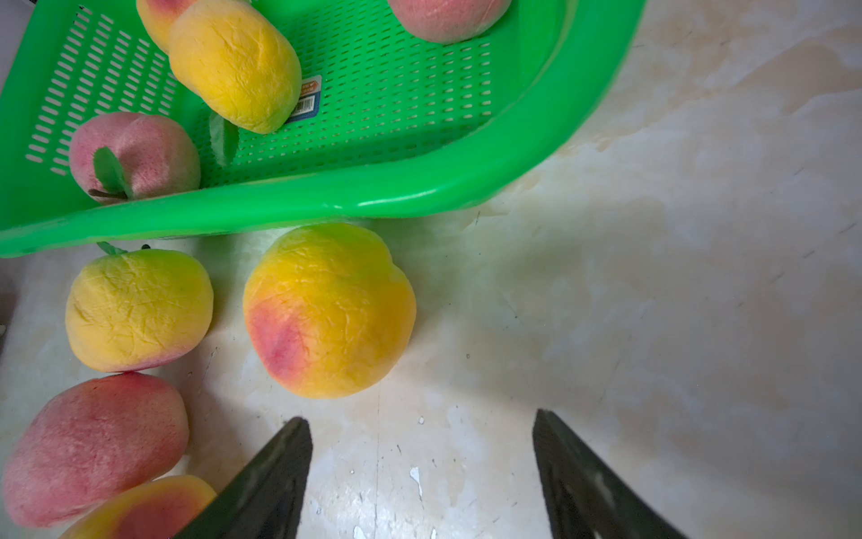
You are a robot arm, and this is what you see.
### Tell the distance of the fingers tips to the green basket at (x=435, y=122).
That's about 7 inches.

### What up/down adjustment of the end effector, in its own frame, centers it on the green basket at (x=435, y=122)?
It's 3 inches up.

